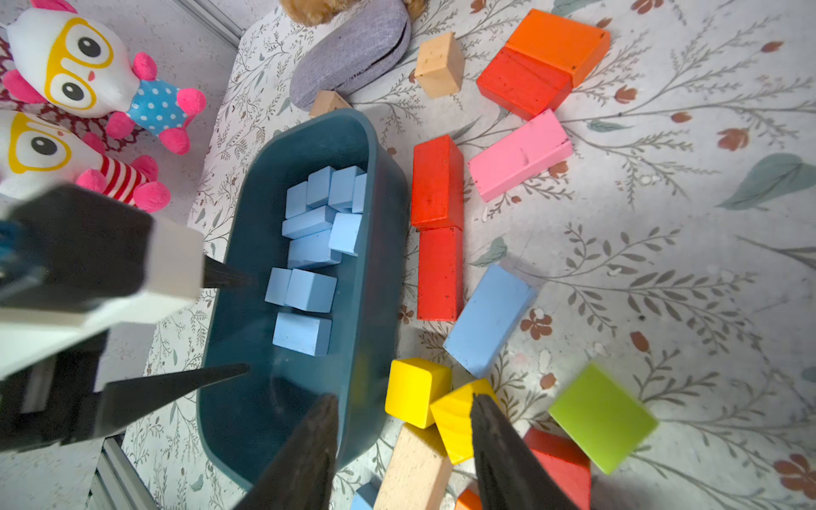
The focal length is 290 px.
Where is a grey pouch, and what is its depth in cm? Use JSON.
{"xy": [353, 47], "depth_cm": 27.4}
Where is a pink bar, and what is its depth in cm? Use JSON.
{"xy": [519, 154], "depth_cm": 18.6}
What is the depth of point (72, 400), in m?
0.128
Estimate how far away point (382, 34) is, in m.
0.261
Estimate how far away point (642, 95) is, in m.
0.168
